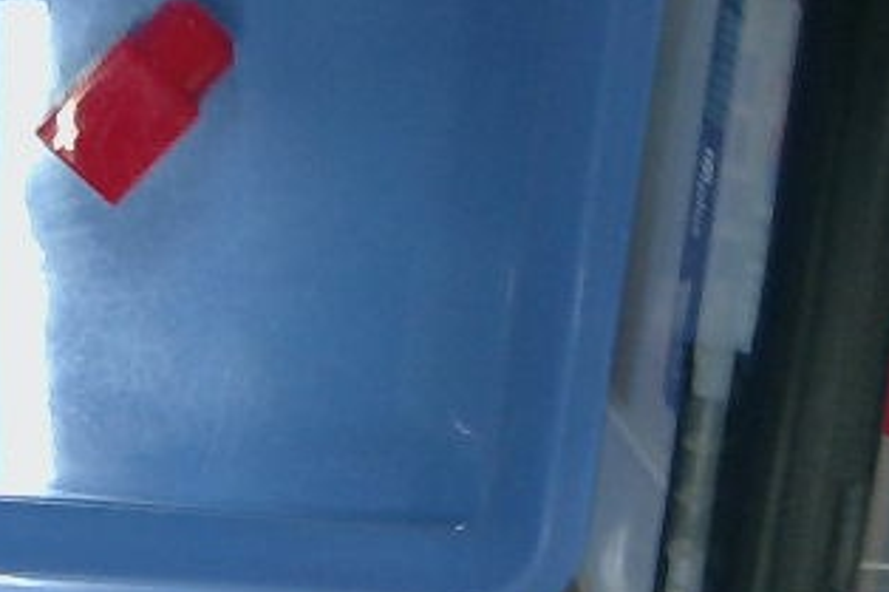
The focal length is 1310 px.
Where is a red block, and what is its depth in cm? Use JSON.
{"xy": [125, 111], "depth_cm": 35.0}
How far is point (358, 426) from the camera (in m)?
0.376
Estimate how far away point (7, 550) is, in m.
0.373
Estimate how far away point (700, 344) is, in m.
0.274
